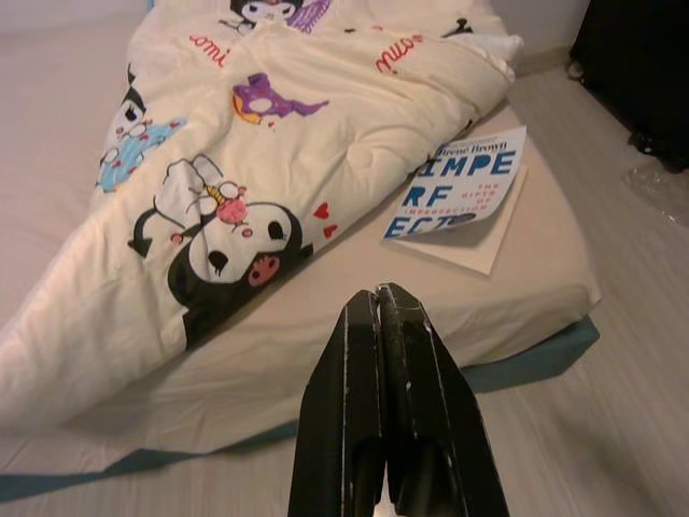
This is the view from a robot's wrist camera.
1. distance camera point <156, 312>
43.3 cm
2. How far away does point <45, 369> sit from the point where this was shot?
39.7 cm
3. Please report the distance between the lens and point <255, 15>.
82.4 cm
